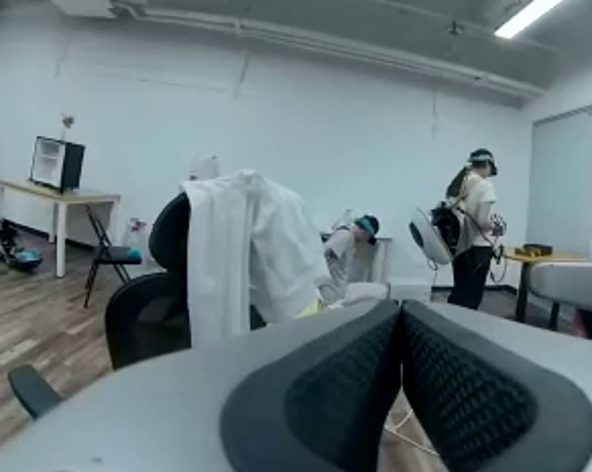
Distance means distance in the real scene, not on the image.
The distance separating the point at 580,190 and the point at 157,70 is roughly 5.29 m.
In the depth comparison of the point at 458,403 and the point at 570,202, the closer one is the point at 458,403.
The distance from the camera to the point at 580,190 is 2.43 m.
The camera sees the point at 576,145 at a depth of 2.42 m.
